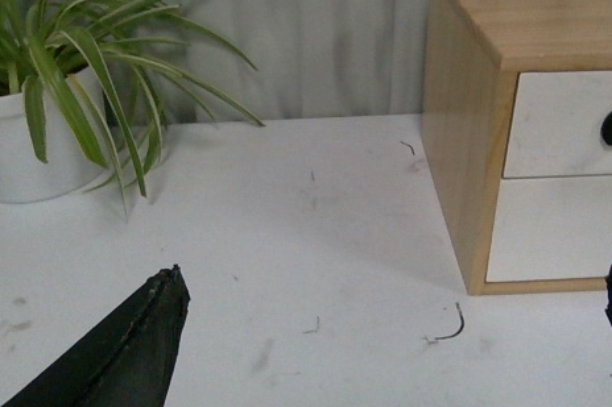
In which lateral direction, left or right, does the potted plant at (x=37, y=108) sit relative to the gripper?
left

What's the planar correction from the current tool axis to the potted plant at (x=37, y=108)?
24.4cm to the left, then 11.0cm down

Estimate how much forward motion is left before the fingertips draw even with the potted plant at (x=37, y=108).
~29.9cm

